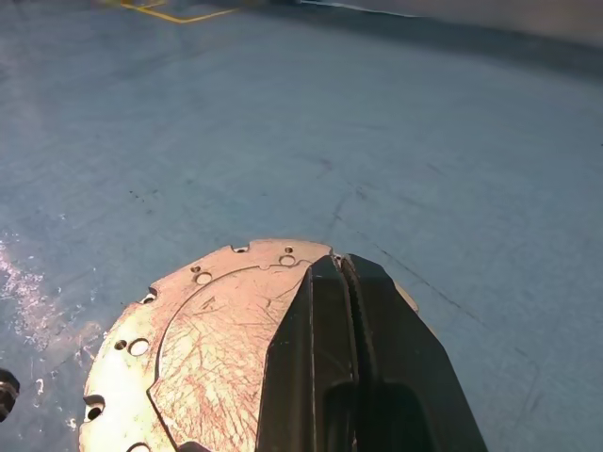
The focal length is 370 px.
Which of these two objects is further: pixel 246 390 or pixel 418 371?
pixel 246 390

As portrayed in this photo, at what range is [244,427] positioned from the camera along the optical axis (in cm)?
8.4

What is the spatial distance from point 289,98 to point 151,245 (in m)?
0.208

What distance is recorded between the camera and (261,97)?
351 millimetres

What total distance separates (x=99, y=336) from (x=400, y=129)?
249mm

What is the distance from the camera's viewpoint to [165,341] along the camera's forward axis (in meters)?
0.103

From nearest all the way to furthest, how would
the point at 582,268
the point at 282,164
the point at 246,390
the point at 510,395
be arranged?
the point at 246,390 < the point at 510,395 < the point at 582,268 < the point at 282,164

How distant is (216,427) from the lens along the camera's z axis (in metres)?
0.084

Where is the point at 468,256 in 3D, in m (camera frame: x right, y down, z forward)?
(0.086, 0.015, 0.188)

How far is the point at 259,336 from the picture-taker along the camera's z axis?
102 mm

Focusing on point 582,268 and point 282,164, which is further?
point 282,164

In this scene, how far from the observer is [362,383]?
6.2 centimetres

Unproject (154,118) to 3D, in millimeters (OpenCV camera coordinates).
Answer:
(-127, -96, 325)

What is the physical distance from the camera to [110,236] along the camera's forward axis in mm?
210

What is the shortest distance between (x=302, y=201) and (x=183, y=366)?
145 millimetres

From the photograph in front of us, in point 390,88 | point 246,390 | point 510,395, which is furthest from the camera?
point 390,88

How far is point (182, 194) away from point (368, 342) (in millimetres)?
198

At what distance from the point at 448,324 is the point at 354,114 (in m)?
0.213

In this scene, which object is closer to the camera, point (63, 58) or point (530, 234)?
point (530, 234)

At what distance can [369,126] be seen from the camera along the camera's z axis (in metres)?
0.301

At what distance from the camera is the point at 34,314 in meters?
0.171

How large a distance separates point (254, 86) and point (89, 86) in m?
0.180

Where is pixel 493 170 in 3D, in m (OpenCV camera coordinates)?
(0.130, -0.038, 0.246)
